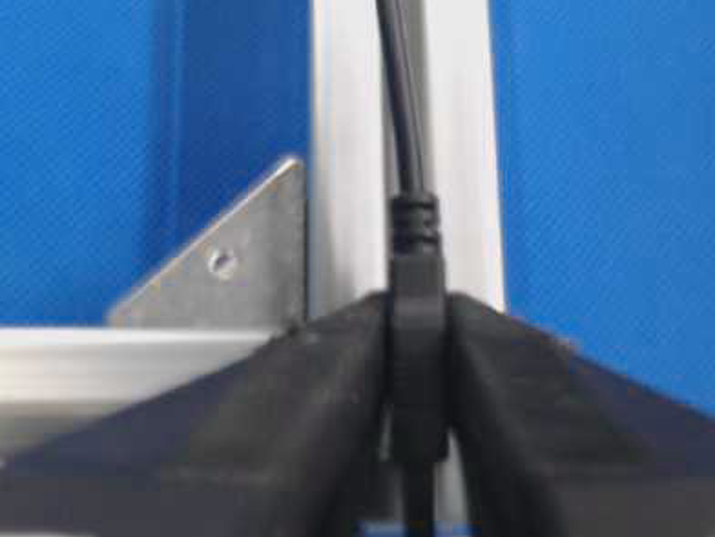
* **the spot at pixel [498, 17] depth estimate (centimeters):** 22
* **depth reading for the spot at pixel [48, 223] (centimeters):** 20
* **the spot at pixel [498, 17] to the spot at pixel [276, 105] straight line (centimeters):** 5
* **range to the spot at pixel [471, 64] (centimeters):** 19
